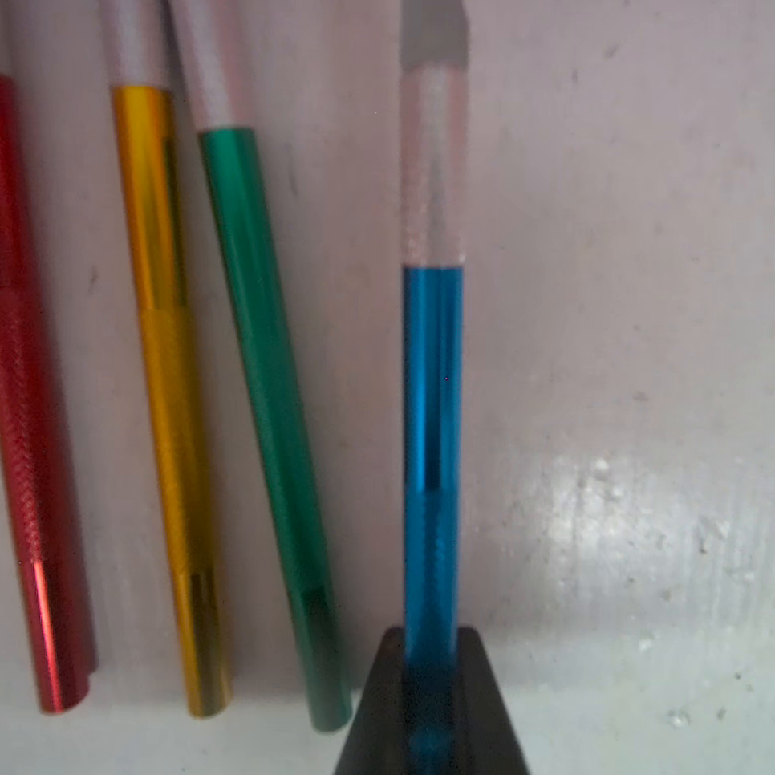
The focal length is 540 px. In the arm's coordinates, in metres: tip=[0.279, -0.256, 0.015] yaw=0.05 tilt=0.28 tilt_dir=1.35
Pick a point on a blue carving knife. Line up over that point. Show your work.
Blue carving knife: pixel (430, 425)
Spot straight below the gripper: (425, 661)
Offset right in the image ≈ 0.000 m
Offset up in the image ≈ 0.046 m
Image right, in the arm's axes = (cos(yaw), sin(yaw)) = (cos(0.05), sin(0.05)) = (0.999, 0.050)
Image up, in the arm's axes = (-sin(yaw), cos(yaw)) = (-0.050, 0.999)
Move = offset right · image right + offset up · image up = 0.000 · (0.999, 0.050) + 0.046 · (-0.050, 0.999) = (-0.002, 0.046) m
Goal = tip + move = (0.279, -0.256) + (-0.002, 0.046) = (0.277, -0.210) m
Length of the move = √((-0.002)² + 0.046²) = 0.046 m
Lined up before moving (within 0.02 m)? 0.046 ≥ 0.02, so no
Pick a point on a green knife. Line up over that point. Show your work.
Green knife: pixel (271, 402)
Spot straight below the gripper: (425, 661)
Offset right in the image ≈ -0.023 m
Offset up in the image ≈ 0.046 m
Image right, in the arm's axes = (cos(yaw), sin(yaw)) = (cos(0.05), sin(0.05)) = (0.999, 0.050)
Image up, in the arm's axes = (-sin(yaw), cos(yaw)) = (-0.050, 0.999)
Move = offset right · image right + offset up · image up = -0.023 · (0.999, 0.050) + 0.046 · (-0.050, 0.999) = (-0.025, 0.045) m
Goal = tip + move = (0.279, -0.256) + (-0.025, 0.045) = (0.254, -0.211) m
Length of the move = √((-0.025)² + 0.045²) = 0.051 m
Lined up before moving (within 0.02 m)? 0.051 ≥ 0.02, so no
